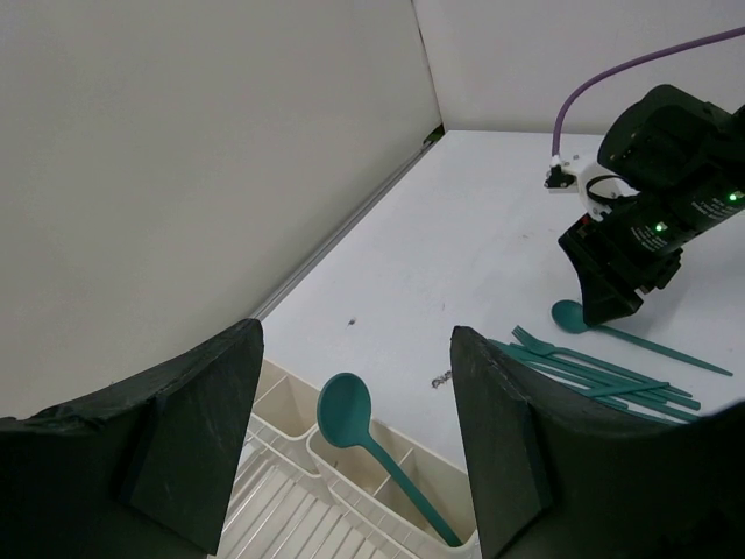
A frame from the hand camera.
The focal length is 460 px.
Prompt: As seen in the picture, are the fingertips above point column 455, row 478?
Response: Yes.

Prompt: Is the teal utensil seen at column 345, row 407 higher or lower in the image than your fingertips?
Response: In the image, the teal utensil seen at column 345, row 407 appears lower than the fingertips.

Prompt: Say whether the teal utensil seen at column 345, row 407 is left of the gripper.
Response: yes

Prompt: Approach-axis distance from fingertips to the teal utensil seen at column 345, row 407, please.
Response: It's 3.6 centimeters.

